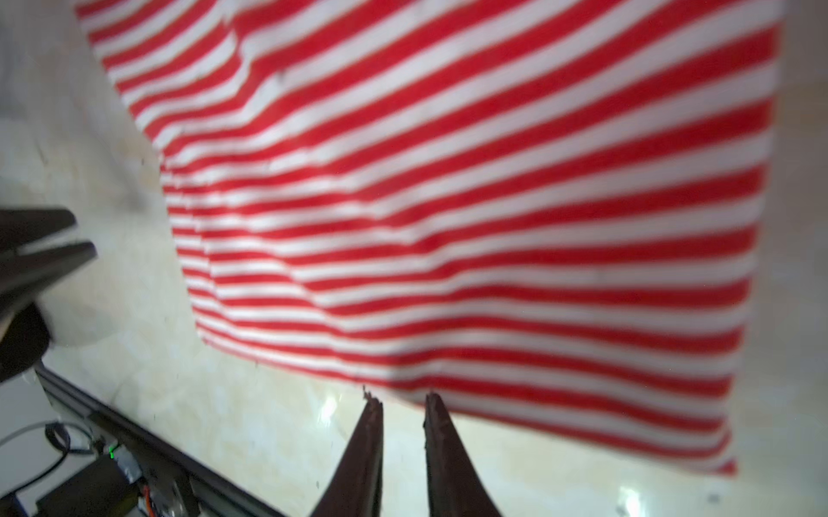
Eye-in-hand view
Question: Give the distance from the end effector fingertips to the cloth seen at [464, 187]. Measure in centimetres. Round it. Leave out the unit.
Answer: 7

